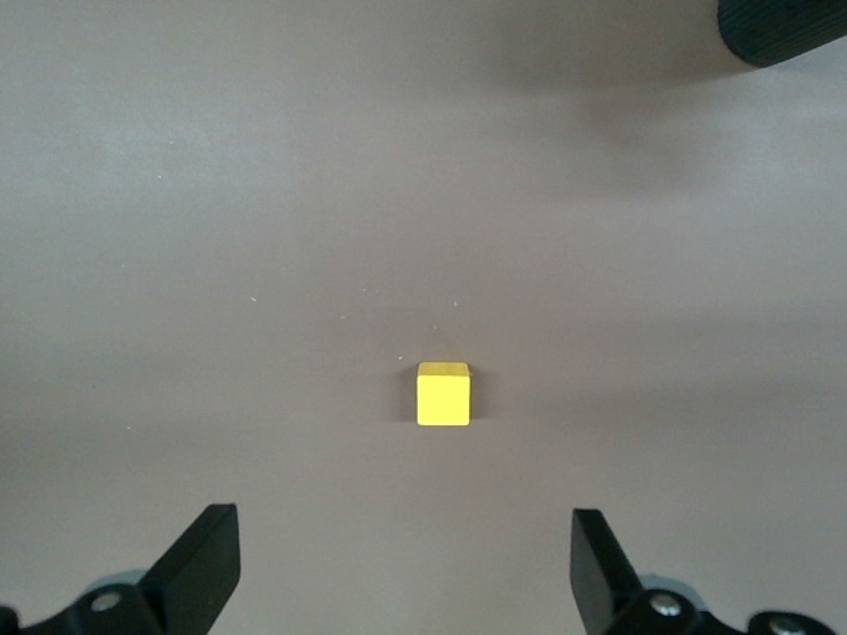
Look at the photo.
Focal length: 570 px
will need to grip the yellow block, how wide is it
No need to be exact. It measures about 48 millimeters.
